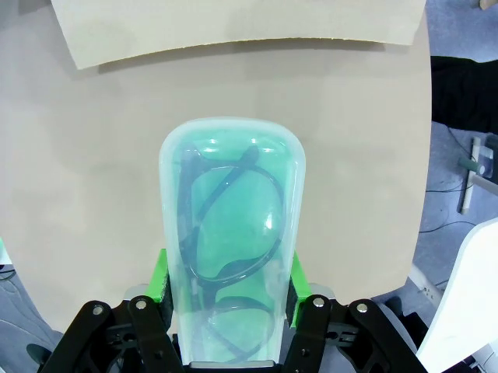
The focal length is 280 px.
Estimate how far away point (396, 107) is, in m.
0.287
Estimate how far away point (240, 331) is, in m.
0.130
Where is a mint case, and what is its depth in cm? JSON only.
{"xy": [229, 234], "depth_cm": 11.8}
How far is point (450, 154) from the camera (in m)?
1.308
